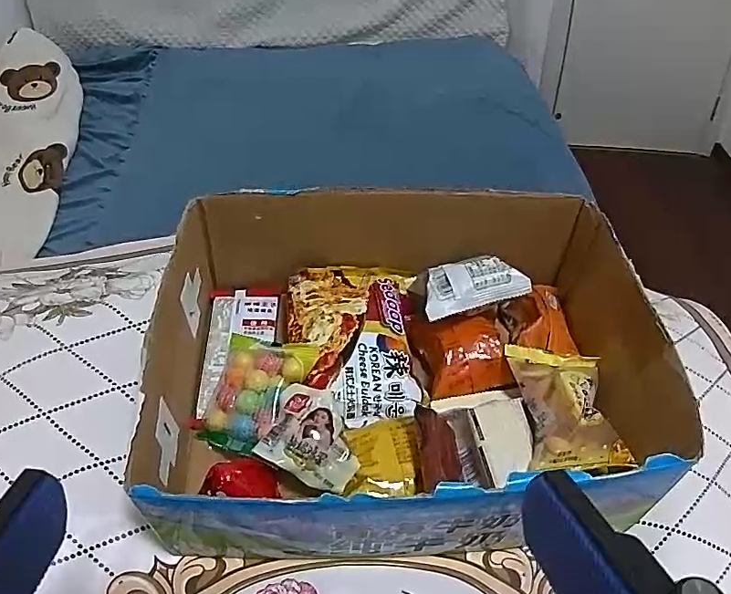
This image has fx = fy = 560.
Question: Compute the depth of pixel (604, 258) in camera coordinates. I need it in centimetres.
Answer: 43.8 cm

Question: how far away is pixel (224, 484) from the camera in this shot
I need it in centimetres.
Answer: 33.0 cm

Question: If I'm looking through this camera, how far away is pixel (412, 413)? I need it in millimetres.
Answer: 407 mm

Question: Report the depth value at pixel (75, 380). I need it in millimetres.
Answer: 397 mm

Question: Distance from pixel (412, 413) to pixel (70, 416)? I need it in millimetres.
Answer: 258 mm

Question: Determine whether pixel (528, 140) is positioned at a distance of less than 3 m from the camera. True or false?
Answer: true

